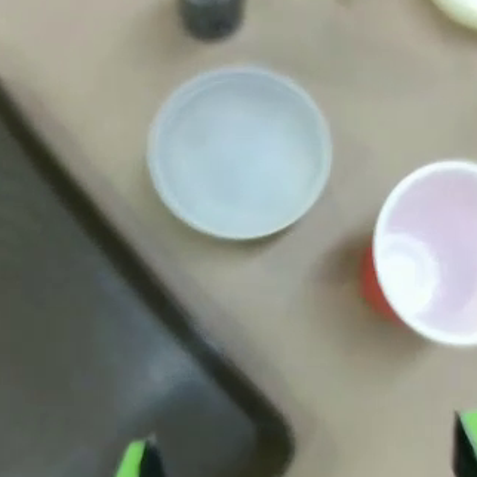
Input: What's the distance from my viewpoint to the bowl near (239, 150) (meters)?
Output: 0.350 m
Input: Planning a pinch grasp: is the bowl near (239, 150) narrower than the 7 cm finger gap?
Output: no
